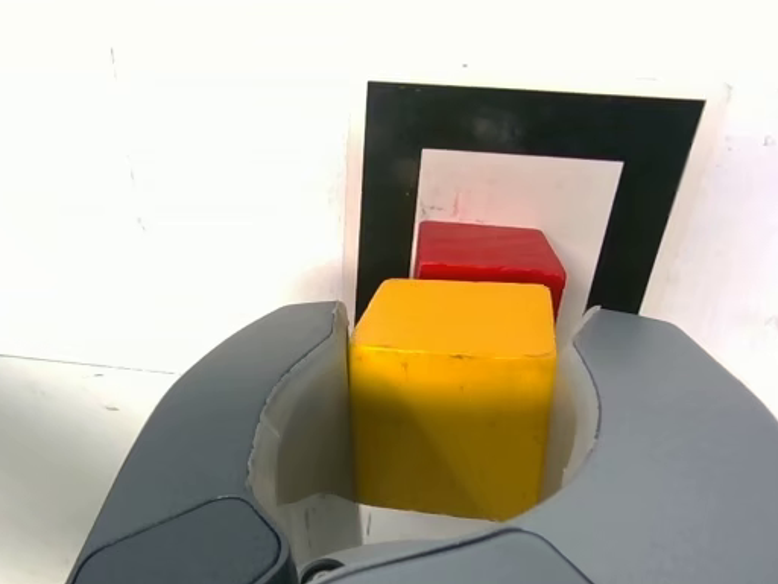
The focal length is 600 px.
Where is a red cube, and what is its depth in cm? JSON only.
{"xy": [490, 248], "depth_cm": 17.0}
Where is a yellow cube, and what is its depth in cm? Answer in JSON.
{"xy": [453, 393], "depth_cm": 11.1}
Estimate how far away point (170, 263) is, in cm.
21.5
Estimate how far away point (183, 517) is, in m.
0.074
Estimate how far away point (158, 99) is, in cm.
18.6
